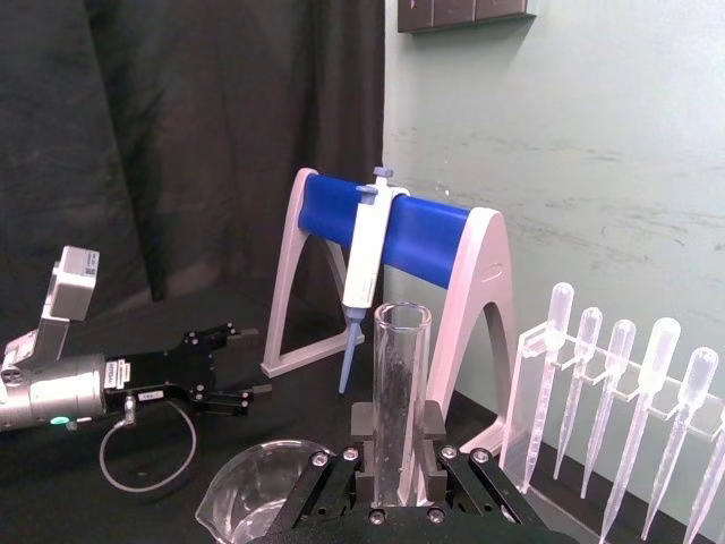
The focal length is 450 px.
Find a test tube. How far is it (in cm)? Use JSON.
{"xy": [411, 371], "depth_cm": 12.9}
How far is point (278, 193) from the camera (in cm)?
89.4
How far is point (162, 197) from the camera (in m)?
0.786
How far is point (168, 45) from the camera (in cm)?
70.7
